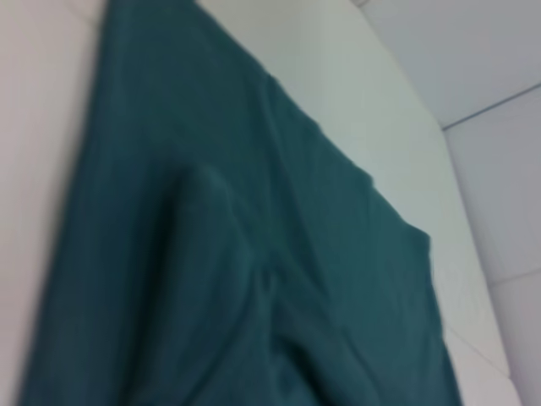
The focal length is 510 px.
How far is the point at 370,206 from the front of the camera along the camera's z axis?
606 millimetres

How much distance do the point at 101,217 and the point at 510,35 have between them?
0.996m

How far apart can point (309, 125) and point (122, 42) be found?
0.256 metres

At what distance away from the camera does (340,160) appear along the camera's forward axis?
0.582m

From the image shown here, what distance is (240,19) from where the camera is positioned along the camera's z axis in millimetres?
512

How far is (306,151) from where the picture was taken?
0.515 metres

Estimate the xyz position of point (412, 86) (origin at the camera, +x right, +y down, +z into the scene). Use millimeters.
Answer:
(316, -258, 1113)

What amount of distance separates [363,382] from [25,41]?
0.322 metres

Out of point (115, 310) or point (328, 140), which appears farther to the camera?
point (328, 140)

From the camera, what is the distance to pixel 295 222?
43.5 cm

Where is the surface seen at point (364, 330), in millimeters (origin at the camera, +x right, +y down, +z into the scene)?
(90, 112, 466)

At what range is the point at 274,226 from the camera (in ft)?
1.327

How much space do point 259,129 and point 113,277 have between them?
9.11 inches

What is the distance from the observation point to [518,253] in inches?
38.88

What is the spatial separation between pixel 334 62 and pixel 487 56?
496 millimetres

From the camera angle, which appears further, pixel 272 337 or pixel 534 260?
pixel 534 260

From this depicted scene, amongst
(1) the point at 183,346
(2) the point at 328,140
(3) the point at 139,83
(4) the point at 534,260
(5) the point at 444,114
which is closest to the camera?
(1) the point at 183,346

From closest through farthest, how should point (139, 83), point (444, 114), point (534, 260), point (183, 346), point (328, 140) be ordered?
1. point (183, 346)
2. point (139, 83)
3. point (328, 140)
4. point (534, 260)
5. point (444, 114)

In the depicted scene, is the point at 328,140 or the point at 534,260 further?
the point at 534,260

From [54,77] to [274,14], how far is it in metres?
0.372

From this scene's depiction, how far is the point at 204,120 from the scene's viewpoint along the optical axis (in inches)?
15.04

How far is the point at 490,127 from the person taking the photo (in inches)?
44.80

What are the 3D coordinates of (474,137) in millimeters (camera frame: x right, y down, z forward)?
(465, -154, 1152)
